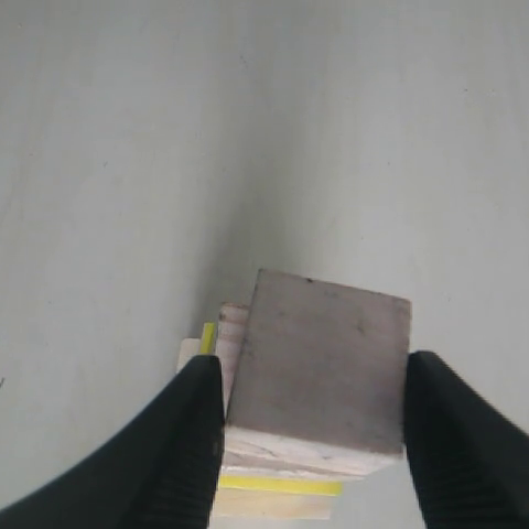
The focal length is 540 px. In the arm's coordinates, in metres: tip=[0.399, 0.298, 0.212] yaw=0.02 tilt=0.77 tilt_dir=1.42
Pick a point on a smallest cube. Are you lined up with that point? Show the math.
Smallest cube: at (320, 353)
Going straight down, the gripper lands at: (314, 395)
Offset right in the picture ≈ 0.001 m
Offset up in the picture ≈ 0.008 m
Picture right, in the arm's axes = (cos(yaw), sin(yaw)) = (cos(0.02), sin(0.02)) = (1.000, 0.020)
Picture up, in the arm's axes = (-sin(yaw), cos(yaw)) = (-0.020, 1.000)
Move = offset right × picture right + offset up × picture up = 0.001 × (1.000, 0.020) + 0.008 × (-0.020, 1.000) = (0.001, 0.008) m
Target = tip + move = (0.399, 0.298) + (0.001, 0.008) = (0.400, 0.306) m
Length of the move = √(0.001² + 0.008²) = 0.008 m
Lined up (within 0.02 m)? 0.008 < 0.02, so yes
